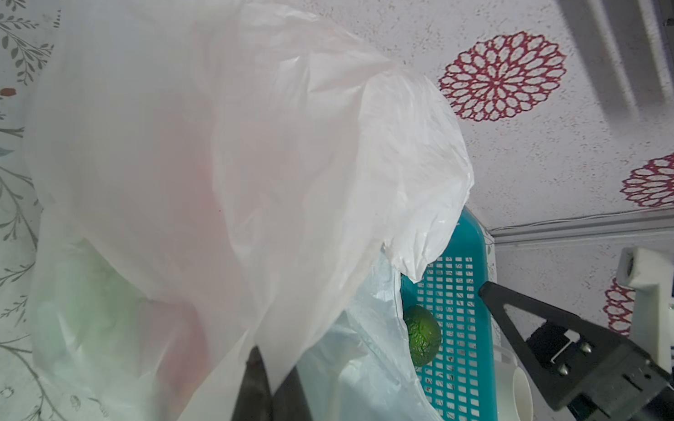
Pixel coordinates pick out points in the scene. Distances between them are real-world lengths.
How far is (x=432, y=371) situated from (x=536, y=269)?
0.539 m

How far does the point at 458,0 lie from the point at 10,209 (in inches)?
21.86

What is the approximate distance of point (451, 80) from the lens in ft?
1.840

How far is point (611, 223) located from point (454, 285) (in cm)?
49.7

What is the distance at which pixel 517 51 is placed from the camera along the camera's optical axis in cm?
51.0

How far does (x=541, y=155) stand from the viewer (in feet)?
2.247

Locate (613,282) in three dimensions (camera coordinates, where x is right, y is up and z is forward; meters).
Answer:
(0.572, -0.137, 0.794)

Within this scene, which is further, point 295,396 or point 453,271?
point 453,271

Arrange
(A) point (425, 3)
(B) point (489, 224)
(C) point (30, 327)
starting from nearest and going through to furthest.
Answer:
(C) point (30, 327) → (A) point (425, 3) → (B) point (489, 224)

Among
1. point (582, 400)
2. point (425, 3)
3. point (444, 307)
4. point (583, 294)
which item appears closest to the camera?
point (582, 400)

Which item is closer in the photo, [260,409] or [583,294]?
[260,409]

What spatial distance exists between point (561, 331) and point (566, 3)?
1.321ft

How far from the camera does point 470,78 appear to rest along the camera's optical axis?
1.825ft

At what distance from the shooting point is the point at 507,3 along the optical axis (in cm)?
44.9

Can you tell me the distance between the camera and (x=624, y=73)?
0.530 m

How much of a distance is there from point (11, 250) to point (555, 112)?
0.751 metres

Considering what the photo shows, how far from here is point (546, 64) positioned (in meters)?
0.526

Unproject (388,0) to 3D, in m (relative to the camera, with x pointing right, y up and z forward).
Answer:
(0.072, 0.291, 0.452)

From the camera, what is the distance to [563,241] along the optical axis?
2.843 ft

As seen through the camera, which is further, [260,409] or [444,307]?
[444,307]

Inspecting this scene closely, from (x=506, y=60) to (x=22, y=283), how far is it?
2.135 ft

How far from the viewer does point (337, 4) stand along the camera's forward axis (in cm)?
46.1

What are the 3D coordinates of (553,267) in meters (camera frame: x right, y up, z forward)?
(0.506, -0.124, 0.868)
